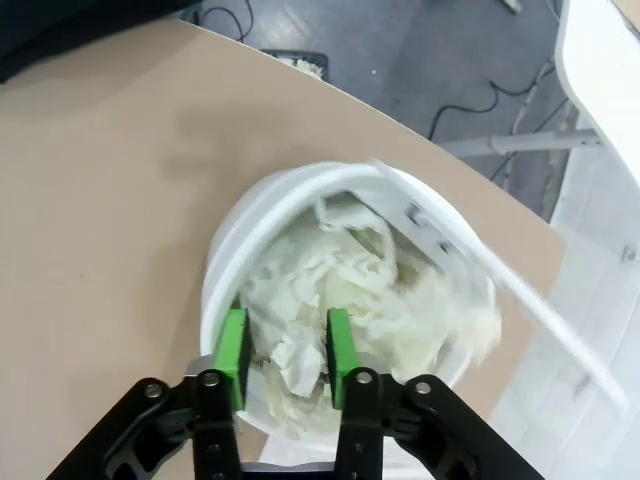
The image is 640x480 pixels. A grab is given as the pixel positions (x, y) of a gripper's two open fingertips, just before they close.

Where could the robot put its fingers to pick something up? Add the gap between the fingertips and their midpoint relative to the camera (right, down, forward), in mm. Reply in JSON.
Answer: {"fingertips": [[518, 318], [536, 285]], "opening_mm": 44, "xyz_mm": [234, 59, 361]}

